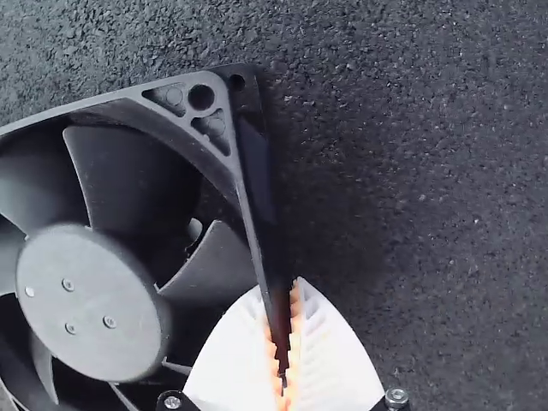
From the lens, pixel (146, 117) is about 3.0 inches away.
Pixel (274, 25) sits 3.9 inches from the camera.
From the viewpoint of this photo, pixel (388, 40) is 3.9 inches away.
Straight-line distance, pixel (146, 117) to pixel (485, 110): 3.0 inches.
